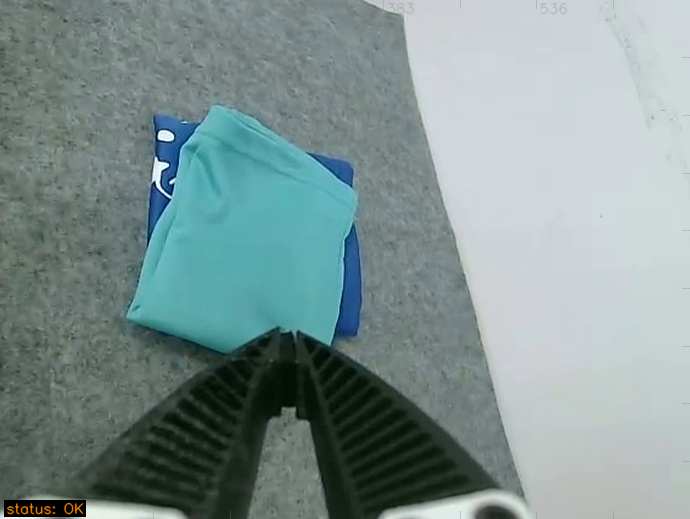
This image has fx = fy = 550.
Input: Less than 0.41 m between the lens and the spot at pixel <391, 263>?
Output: No
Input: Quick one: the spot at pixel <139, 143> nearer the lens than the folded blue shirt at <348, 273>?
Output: Yes
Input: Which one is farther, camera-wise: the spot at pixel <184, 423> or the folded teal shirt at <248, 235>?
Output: The folded teal shirt at <248, 235>.
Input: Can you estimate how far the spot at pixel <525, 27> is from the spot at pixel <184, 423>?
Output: Looks like 0.592 m.
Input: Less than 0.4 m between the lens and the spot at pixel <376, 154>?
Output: No
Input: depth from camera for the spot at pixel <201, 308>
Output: I'd estimate 0.349 m.
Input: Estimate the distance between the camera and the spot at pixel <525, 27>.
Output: 0.580 m from the camera.
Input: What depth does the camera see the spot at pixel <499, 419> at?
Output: That's 0.561 m.
